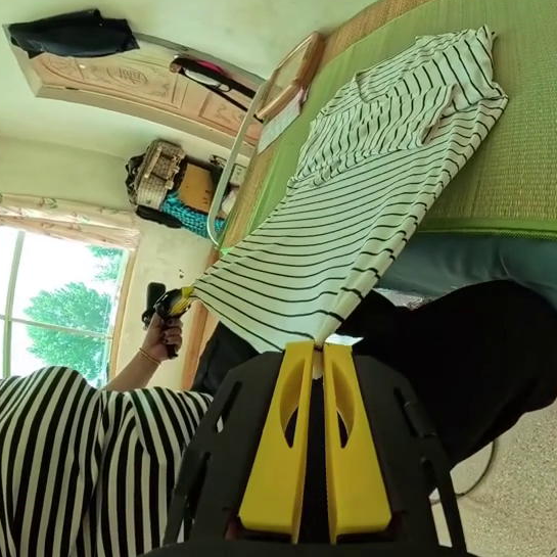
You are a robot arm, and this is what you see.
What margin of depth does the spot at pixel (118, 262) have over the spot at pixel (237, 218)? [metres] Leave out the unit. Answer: 1.65
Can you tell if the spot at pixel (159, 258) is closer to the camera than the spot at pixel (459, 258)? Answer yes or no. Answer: no
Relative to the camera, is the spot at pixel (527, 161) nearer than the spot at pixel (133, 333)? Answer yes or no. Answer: yes
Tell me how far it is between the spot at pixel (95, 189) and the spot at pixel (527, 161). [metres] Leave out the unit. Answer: 3.24
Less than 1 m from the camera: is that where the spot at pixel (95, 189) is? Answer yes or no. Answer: no
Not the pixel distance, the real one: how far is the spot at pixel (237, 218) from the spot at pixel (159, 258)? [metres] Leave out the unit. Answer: 2.08
